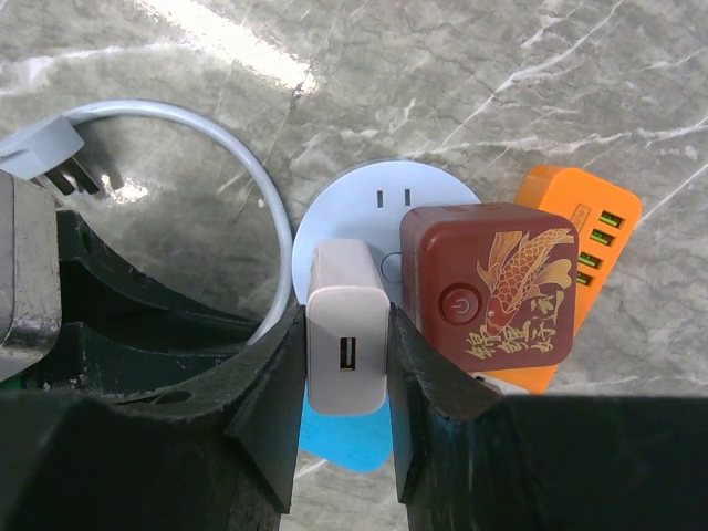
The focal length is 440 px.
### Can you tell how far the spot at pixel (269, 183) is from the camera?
It's roughly 22.0 cm from the lens.

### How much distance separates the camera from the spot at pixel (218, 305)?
Roughly 24.0 cm.

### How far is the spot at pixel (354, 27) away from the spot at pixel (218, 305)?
Estimated: 16.0 cm.

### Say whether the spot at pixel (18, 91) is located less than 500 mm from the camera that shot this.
Yes.

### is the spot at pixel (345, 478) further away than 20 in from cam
No.

